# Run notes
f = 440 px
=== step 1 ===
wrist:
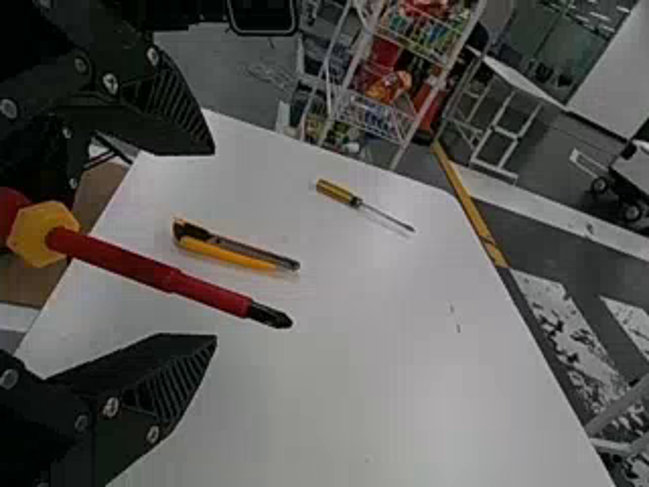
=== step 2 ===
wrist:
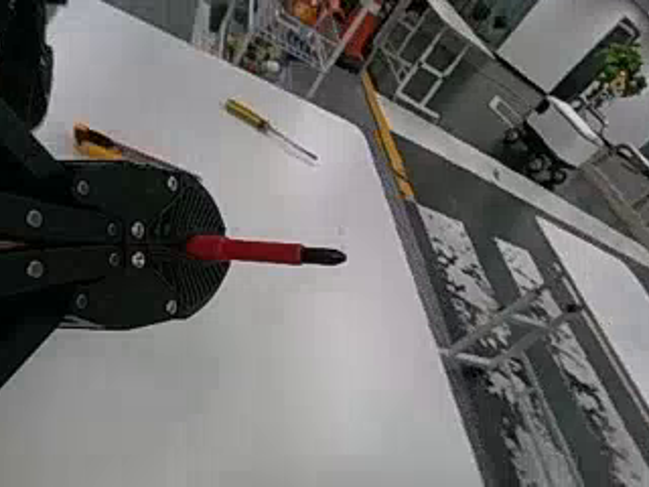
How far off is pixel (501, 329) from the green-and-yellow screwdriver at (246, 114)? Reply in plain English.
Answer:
They're about 194.6 centimetres apart.
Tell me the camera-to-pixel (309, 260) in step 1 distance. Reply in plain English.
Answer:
That's 58.2 centimetres.
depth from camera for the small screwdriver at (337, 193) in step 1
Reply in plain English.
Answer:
It's about 72.9 centimetres away.
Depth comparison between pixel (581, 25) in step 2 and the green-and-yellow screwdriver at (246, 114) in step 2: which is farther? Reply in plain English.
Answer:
My answer is pixel (581, 25) in step 2.
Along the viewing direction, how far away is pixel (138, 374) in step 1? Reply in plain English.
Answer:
It's about 14.7 centimetres away.
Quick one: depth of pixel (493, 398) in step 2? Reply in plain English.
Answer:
Its depth is about 184.0 centimetres.
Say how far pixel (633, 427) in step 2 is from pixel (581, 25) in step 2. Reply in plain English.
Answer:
approx 628.5 centimetres
